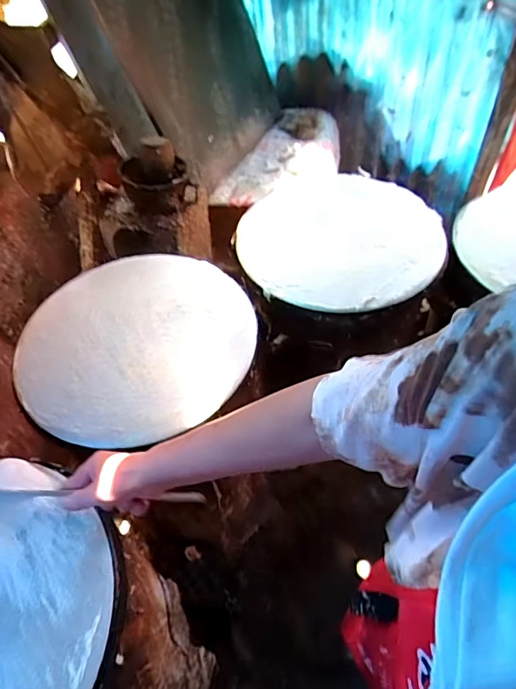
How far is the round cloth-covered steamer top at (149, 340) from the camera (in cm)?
72.9
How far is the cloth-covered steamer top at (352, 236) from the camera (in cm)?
86.7
